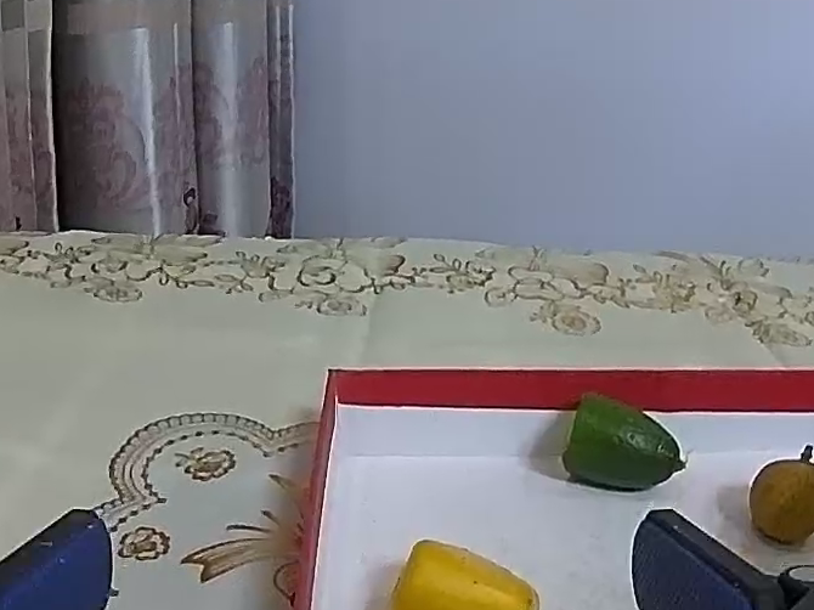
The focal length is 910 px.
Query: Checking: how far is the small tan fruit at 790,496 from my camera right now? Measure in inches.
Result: That's 11.0 in.
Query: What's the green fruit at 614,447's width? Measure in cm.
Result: About 2.9 cm across.
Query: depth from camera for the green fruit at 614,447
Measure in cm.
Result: It's roughly 30.7 cm from the lens.
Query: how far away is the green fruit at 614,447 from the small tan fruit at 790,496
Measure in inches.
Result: It's about 2.5 in.
